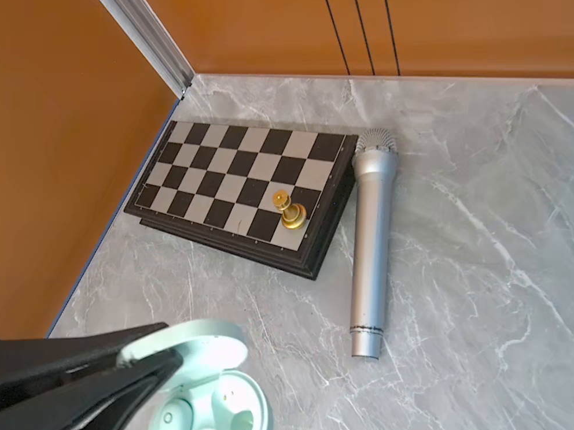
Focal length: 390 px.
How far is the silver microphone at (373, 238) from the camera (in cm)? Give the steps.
Actual size: about 20.3 cm
Edges: (370, 358), (376, 148)
Size in the image = sqrt((376 - 370)^2 + (358 - 148)^2) = 210 px
Distance = focal length * actual size / size in the image = 390 * 20.3 / 210 = 37.7 cm
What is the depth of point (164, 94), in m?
0.748
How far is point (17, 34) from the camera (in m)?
0.538
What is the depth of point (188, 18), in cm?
62.0
